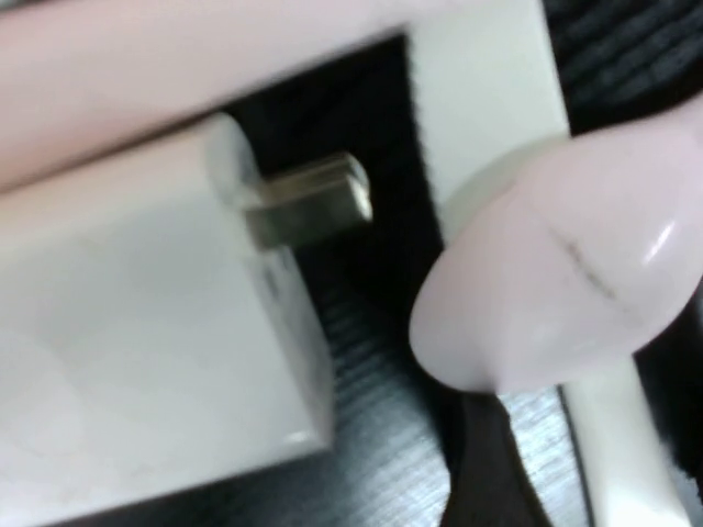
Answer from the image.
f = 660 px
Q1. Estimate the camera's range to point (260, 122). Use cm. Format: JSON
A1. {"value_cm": 9.4}

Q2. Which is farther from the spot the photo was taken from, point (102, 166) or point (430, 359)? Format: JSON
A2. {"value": "point (430, 359)"}

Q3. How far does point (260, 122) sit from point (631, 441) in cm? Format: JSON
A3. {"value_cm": 7.8}

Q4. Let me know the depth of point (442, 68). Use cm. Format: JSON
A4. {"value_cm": 8.9}

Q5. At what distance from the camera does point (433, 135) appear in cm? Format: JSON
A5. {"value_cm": 9.3}

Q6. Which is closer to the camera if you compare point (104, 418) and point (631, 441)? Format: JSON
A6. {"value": "point (104, 418)"}

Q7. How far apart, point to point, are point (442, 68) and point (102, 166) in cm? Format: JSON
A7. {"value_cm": 4.6}

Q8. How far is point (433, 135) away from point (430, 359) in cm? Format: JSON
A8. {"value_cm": 3.4}

